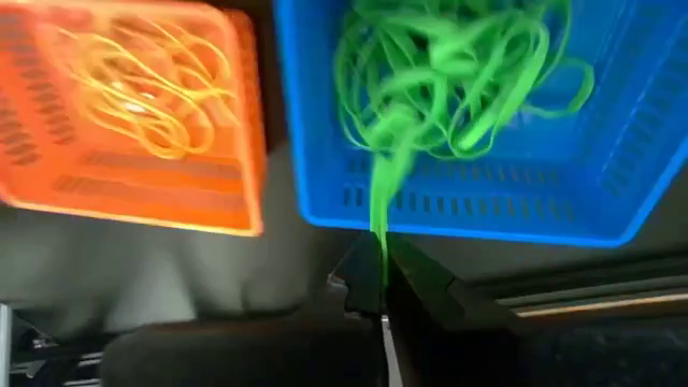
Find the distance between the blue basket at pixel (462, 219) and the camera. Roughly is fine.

About 174 mm

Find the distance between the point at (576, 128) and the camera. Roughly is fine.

About 181 mm

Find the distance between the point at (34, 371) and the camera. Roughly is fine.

About 420 mm

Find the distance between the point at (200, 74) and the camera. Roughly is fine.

About 192 mm

